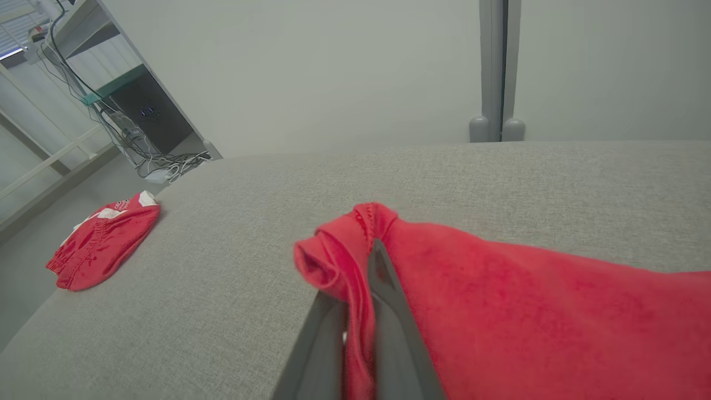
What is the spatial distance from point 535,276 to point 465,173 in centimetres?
15.4

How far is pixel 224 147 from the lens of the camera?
1.031 m

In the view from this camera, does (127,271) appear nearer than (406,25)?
Yes

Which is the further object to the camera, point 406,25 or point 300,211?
point 406,25

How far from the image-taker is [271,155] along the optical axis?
0.477 metres

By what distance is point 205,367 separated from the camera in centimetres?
20.5

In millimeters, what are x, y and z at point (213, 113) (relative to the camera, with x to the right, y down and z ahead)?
(-473, -365, 908)

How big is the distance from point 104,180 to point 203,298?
253.8 centimetres

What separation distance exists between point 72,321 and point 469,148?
1.676 feet

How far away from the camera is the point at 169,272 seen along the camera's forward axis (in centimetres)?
30.5

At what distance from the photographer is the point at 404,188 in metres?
0.280

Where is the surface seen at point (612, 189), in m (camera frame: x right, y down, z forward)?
(0.201, -0.026, 0.204)

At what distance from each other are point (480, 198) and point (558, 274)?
0.355ft

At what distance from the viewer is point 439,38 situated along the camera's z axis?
497 mm

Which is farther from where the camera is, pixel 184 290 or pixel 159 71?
pixel 159 71

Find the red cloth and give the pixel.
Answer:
(499,294)

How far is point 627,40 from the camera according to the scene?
37.8 centimetres

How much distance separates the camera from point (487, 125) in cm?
57.6
